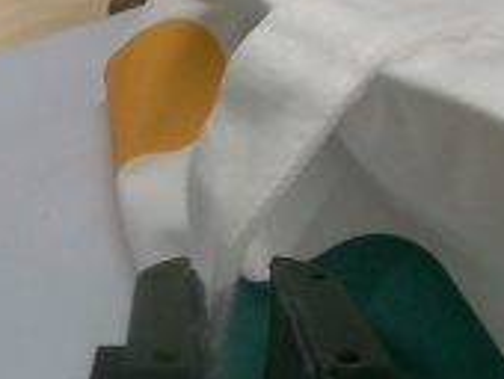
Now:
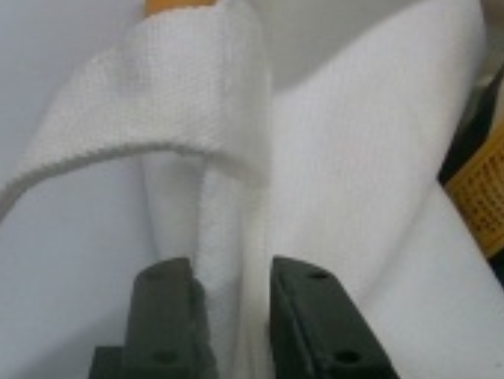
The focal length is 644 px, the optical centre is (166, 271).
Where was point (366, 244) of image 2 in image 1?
hidden
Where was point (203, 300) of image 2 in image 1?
on the gripper
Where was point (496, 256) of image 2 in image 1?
moved
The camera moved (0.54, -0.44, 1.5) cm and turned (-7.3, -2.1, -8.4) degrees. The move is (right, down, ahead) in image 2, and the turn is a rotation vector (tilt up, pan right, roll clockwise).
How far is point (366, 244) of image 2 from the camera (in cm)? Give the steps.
In image 1: hidden, so can't triangulate
Depth ≈ 15.3 cm
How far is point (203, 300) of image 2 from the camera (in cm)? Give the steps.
In image 1: it moves with the camera, so can't triangulate
Depth ≈ 9.8 cm
